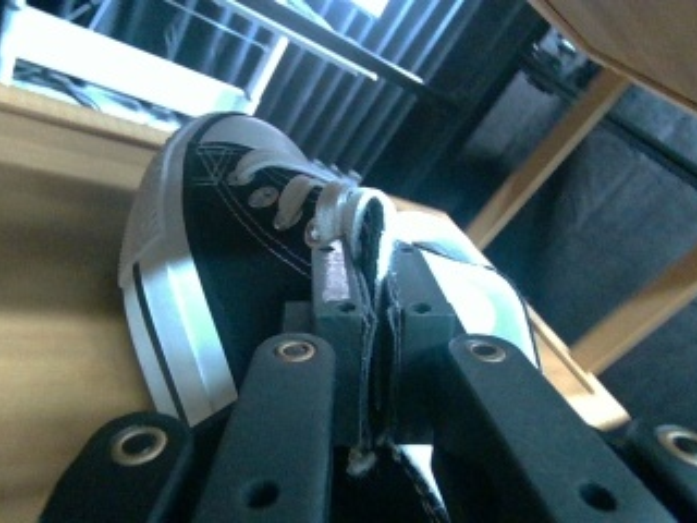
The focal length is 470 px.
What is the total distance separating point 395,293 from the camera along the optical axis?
0.089 m

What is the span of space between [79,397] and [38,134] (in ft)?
0.470

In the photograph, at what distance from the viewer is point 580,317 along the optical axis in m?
1.254

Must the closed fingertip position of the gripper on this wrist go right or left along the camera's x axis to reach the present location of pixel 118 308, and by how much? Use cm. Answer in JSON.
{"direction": "left", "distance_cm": 8.4}

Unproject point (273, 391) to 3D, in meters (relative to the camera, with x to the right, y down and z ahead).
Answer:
(-0.010, 0.018, 0.064)

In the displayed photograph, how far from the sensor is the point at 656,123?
1.180 metres

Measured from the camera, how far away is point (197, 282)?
0.126 meters

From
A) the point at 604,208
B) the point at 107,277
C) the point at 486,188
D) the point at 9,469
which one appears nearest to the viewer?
the point at 9,469

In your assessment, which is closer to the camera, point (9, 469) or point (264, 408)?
point (264, 408)

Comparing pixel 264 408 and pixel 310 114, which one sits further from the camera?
pixel 310 114

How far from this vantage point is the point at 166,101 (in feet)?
5.308

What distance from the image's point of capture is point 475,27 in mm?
1417

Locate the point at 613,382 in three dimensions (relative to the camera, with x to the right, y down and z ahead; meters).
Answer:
(0.641, 0.294, 1.186)

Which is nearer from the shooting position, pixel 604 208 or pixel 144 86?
pixel 604 208

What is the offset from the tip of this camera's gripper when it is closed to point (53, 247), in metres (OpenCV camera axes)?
(-0.111, -0.013, 0.053)

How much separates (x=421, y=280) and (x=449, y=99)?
4.799 feet

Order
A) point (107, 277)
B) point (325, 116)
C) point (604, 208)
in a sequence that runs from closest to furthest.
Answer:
1. point (107, 277)
2. point (604, 208)
3. point (325, 116)

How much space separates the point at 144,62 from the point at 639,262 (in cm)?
157.8

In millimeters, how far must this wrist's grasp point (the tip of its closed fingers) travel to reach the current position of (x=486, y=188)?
1439

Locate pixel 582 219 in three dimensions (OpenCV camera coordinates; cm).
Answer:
(61.2, -11.1, 127.9)

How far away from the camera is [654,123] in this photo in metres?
1.184

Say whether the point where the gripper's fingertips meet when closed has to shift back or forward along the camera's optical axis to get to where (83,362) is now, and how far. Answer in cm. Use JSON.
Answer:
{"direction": "forward", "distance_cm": 2.6}

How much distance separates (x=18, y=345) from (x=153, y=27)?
187.2 centimetres

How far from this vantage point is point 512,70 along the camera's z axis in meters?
1.376

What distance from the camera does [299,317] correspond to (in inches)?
3.53

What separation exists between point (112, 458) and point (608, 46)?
38.4cm

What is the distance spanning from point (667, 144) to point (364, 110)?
0.879 metres
